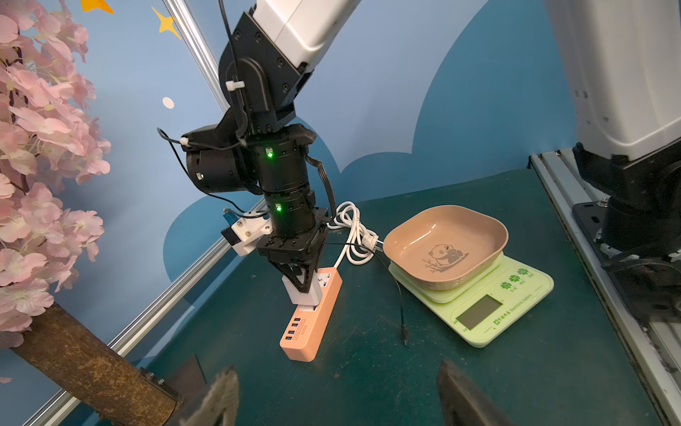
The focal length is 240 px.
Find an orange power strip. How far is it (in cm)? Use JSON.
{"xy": [301, 339], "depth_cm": 33.4}
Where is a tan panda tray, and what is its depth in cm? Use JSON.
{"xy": [450, 241], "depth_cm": 36.2}
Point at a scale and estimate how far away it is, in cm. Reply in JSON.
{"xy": [481, 306], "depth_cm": 28.9}
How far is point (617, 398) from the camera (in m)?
0.20
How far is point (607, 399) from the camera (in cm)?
20.6
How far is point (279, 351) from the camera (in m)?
0.37
